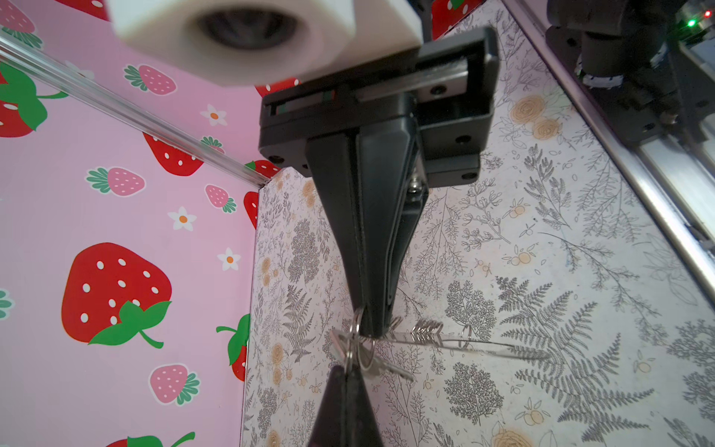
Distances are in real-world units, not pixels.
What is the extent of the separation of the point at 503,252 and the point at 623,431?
0.175m

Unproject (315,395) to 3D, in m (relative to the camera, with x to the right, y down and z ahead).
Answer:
(-0.056, 0.266, 0.443)

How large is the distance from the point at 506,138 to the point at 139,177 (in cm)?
75.5

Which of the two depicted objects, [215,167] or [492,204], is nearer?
[492,204]

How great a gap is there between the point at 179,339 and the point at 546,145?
0.735 meters

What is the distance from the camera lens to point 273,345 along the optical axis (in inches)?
21.82

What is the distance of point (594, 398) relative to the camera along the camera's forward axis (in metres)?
0.234

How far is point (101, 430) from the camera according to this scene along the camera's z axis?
42.0cm

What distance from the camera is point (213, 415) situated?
1.791 ft

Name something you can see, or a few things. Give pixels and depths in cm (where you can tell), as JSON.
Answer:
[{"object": "table", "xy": [503, 232], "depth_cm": 32.1}, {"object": "keys", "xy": [373, 361]}]

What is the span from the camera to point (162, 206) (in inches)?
24.06

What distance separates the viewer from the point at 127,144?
595 mm

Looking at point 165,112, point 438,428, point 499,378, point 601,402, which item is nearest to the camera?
point 601,402

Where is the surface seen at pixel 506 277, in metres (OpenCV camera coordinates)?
(0.195, 0.049, 0.306)

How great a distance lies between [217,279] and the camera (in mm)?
651

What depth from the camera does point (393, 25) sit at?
0.080 metres

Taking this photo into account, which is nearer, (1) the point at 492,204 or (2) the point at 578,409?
(2) the point at 578,409

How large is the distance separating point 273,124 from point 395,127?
0.057 meters
